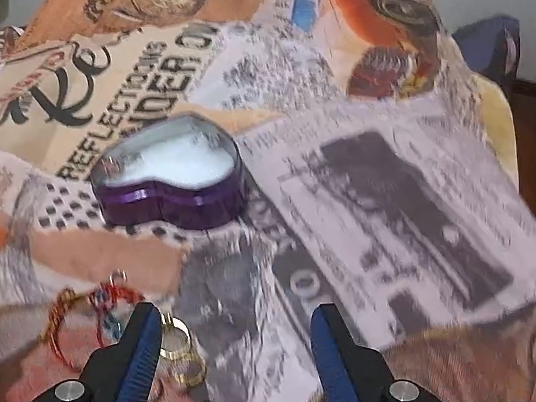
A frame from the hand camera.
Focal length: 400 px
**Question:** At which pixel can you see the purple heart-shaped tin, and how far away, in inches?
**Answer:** (173, 207), 9.6 in

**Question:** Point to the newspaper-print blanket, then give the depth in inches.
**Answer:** (406, 210), 9.7 in

